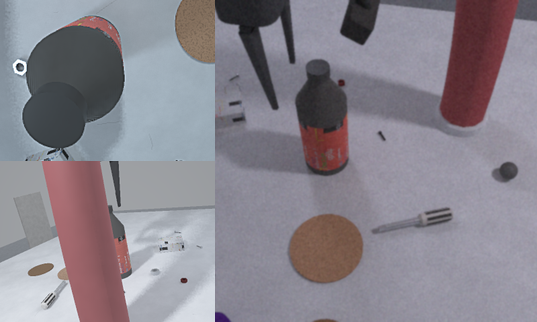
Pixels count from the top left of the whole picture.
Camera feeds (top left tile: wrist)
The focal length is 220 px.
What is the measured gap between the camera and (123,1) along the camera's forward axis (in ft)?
0.840

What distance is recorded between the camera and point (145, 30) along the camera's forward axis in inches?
10.50

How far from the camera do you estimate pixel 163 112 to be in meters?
0.304

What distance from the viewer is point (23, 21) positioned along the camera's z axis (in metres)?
0.267
